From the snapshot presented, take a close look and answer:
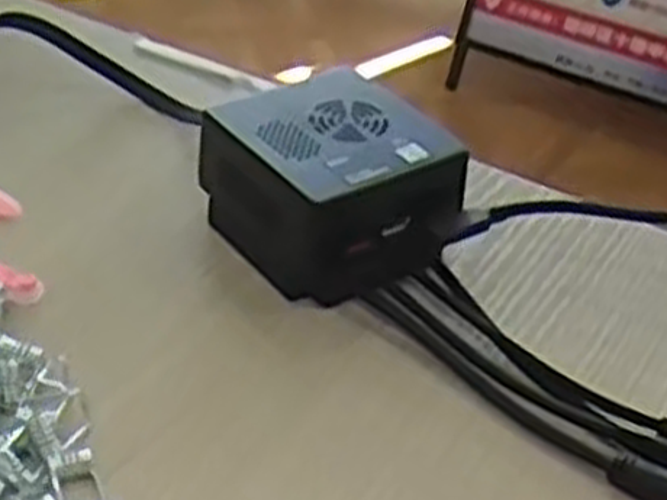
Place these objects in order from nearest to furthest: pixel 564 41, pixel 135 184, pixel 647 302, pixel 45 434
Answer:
1. pixel 45 434
2. pixel 647 302
3. pixel 135 184
4. pixel 564 41

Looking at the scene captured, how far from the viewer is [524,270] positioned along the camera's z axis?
44.7cm

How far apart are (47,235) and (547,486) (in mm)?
219

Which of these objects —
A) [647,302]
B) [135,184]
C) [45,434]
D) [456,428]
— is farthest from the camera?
[135,184]

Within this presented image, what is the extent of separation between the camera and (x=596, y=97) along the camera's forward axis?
1922 mm

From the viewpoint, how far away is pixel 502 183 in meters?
0.497

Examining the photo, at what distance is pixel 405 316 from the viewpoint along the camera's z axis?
40.7cm

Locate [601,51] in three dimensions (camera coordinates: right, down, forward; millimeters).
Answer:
(435, -325, 1891)

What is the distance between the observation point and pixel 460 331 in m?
0.404

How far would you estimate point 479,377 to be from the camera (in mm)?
391

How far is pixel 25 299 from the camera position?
40.6cm

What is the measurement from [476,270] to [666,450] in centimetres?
10.9

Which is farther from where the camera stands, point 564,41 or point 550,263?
point 564,41

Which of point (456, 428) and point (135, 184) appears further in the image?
point (135, 184)

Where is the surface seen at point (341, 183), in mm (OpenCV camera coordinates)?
(3, -23, 399)

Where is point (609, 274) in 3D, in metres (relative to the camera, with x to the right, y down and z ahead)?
(0.104, 0.009, 0.442)

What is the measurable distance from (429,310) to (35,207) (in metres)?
0.175

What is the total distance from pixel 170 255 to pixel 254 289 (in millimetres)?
39

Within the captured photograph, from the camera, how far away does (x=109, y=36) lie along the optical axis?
0.567 m

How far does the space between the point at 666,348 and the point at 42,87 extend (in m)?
0.309

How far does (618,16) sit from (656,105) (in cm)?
15.5

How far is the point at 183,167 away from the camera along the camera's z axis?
1.565ft
